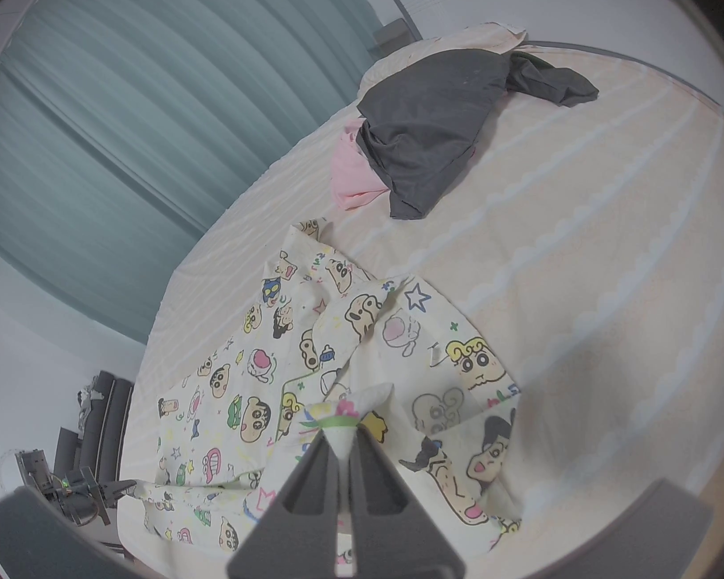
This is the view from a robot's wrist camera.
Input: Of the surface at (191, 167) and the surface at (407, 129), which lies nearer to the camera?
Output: It looks like the surface at (407, 129) is nearer.
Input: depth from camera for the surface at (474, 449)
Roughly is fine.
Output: Close to 5 inches.
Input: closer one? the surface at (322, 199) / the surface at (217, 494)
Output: Closer: the surface at (217, 494)
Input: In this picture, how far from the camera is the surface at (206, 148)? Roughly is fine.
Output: Around 42 inches.
